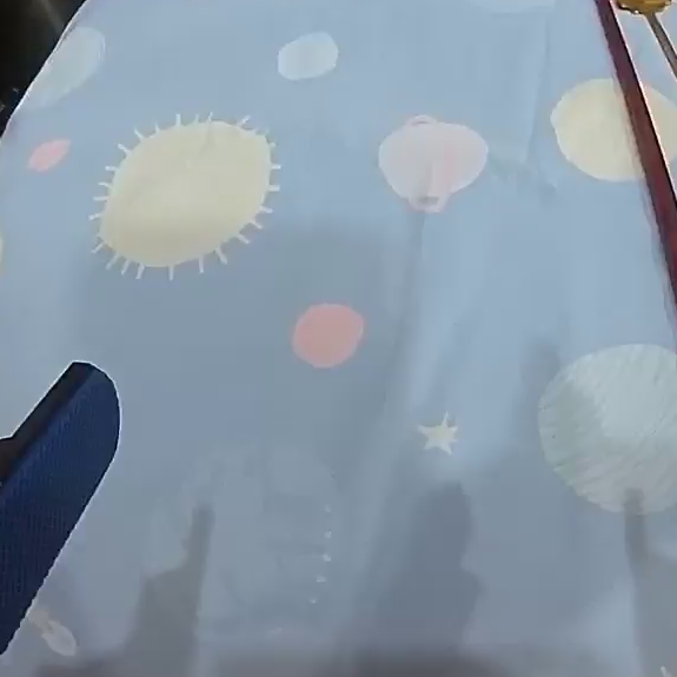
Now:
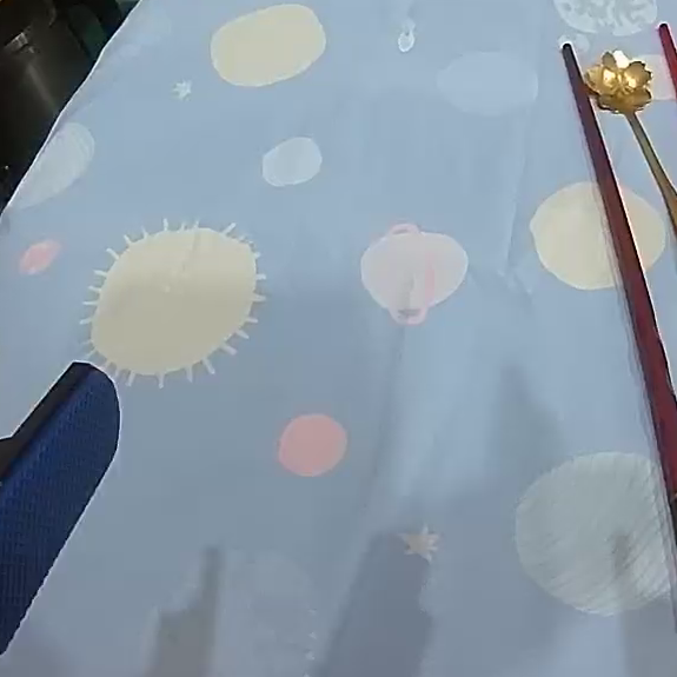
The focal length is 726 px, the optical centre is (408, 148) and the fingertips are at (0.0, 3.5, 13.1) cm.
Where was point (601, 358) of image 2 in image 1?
[625, 248]
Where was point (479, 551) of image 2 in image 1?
[502, 445]
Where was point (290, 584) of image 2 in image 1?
[305, 480]
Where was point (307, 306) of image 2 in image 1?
[324, 198]
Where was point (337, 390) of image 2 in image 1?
[354, 279]
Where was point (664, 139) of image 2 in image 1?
out of view
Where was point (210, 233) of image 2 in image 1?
[224, 126]
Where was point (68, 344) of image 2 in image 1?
[77, 239]
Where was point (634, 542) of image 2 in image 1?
[660, 436]
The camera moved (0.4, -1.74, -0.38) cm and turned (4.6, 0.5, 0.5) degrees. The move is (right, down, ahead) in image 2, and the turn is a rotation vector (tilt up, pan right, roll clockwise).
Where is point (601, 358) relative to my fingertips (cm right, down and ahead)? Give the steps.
Same point in image 1: (625, 248)
Lens distortion: too large to triangulate
Depth by eye ≈ 20.4 cm
Right of the camera ≈ 5.7 cm
Down from the camera ≈ 6.3 cm
Offset = (right, down, depth) - fingertips = (5.7, 6.3, 20.4) - (0.0, 3.5, 13.1) = (5.7, 2.8, 7.3) cm
Would the fingertips close on that exact spot? no
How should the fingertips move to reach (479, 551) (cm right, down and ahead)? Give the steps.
Same point in image 1: (502, 445)
Lens distortion: too large to triangulate
Depth by eye ≈ 16.6 cm
Right of the camera ≈ 1.8 cm
Down from the camera ≈ 10.4 cm
Offset = (right, down, depth) - fingertips = (1.8, 10.4, 16.6) - (0.0, 3.5, 13.1) = (1.8, 6.9, 3.5) cm
Would the fingertips close on that exact spot? no
